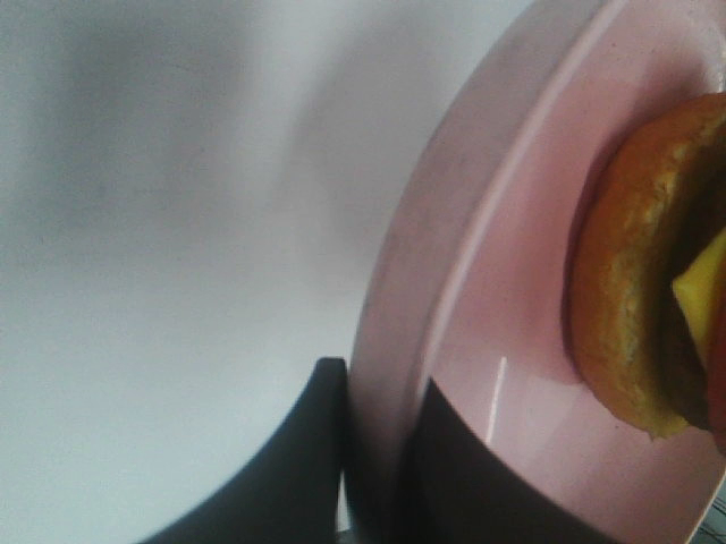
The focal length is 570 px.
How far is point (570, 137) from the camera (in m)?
0.144
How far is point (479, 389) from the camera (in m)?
0.147
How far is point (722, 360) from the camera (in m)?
0.126
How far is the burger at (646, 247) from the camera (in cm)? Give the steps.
Physical size ≈ 8.6 cm
Edges: (646, 124), (646, 432)
Size in the image = 432 - 124 = 308 px
Distance from the camera = focal length * physical size / size in the image = 570 * 8.6 / 308 = 15.9 cm
